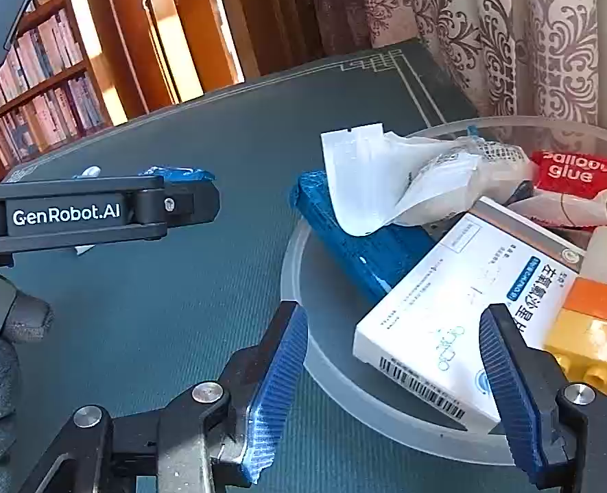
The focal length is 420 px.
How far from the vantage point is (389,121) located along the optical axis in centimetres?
37.1

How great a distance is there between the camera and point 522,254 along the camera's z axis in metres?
0.169

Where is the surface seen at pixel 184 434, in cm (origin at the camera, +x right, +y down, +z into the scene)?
(-2.3, 3.5, 7.2)

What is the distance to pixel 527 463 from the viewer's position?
0.064m

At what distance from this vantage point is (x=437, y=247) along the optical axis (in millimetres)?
176

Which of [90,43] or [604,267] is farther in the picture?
[90,43]

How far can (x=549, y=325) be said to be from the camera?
0.472ft

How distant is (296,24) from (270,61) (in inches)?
6.77

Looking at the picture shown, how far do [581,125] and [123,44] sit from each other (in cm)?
159.0

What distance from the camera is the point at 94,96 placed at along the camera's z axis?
1.352m

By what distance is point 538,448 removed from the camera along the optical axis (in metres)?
0.063

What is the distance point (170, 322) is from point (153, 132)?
36.6 centimetres

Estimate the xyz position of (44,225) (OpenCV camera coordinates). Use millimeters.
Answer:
(-81, -4, 114)

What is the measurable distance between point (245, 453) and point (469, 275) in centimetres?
12.6

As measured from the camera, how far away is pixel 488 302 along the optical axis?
0.156 m

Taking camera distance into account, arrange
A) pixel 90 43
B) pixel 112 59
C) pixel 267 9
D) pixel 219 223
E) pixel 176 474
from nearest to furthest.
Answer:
pixel 176 474, pixel 219 223, pixel 267 9, pixel 90 43, pixel 112 59

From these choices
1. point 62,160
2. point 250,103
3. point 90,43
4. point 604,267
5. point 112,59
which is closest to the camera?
point 604,267

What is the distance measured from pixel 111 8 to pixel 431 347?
64.77 inches

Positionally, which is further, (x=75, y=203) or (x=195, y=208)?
(x=195, y=208)

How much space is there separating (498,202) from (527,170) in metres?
0.029

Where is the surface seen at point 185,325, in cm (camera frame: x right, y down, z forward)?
(-7.4, 4.9, 25.3)

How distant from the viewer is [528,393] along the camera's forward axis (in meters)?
0.074

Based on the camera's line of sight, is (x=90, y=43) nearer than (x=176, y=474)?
No
